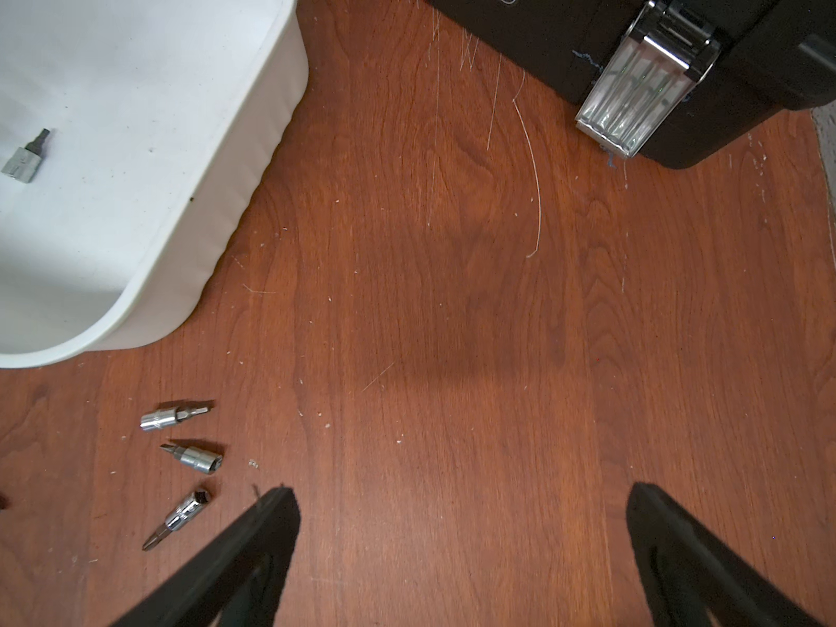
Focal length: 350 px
### If the gripper were to line up with the white storage box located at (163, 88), would it shift left or right? Tell me briefly.
Should be left.

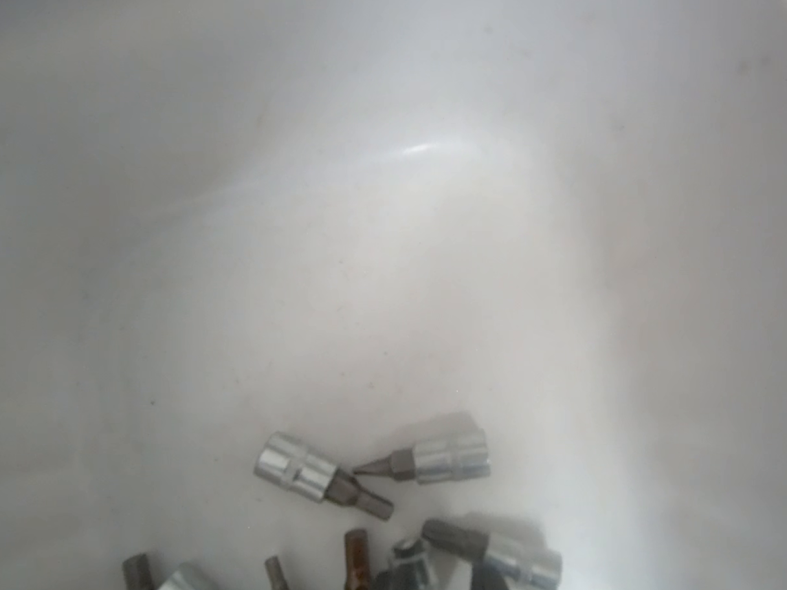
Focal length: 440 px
### If the gripper were to line up with the shallow white plastic storage box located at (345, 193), would it shift left or right? Tell me briefly.
Should be left.

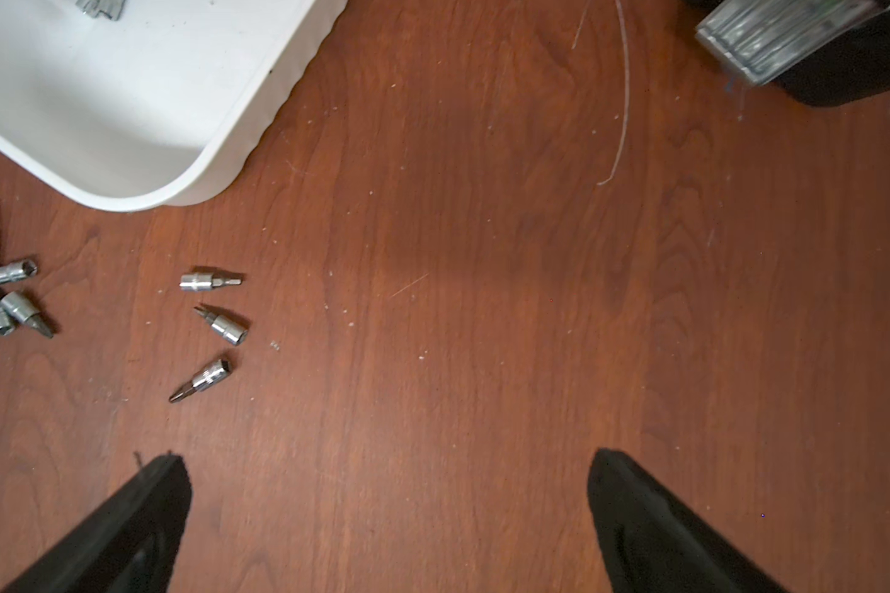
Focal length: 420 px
### If the gripper were to line up with the white storage box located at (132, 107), would it shift left or right? Tell me briefly.
Should be left.

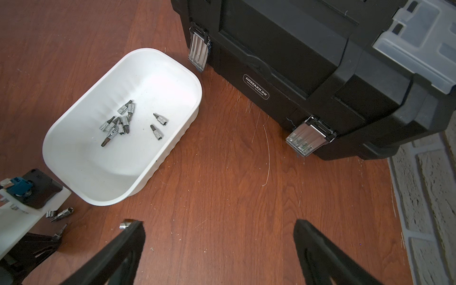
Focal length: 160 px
### If the gripper were to line up with the big black toolbox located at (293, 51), would it shift left or right? Tell me briefly.
Should be right.

